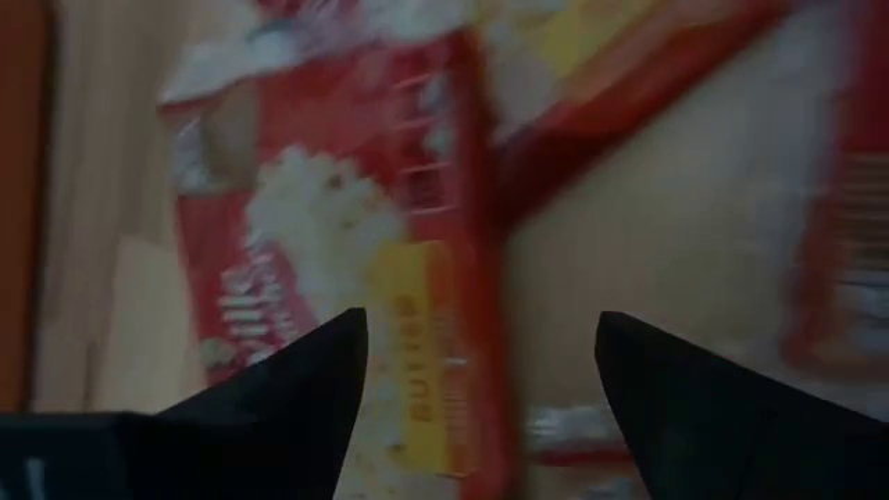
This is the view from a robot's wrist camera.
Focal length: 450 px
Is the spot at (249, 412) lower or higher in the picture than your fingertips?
Lower.
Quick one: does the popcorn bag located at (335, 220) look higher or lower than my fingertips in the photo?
Higher.
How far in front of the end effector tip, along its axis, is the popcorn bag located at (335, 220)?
0.7 inches.
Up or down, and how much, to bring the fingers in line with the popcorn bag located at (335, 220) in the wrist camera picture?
Up 0.9 inches.
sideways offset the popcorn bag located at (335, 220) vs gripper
Left 1.6 inches.
